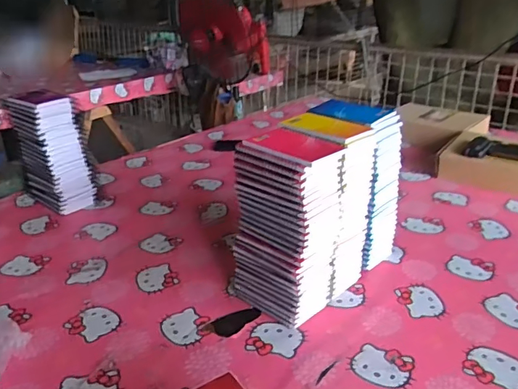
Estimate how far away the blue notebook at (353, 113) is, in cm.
80.8
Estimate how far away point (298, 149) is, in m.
0.682
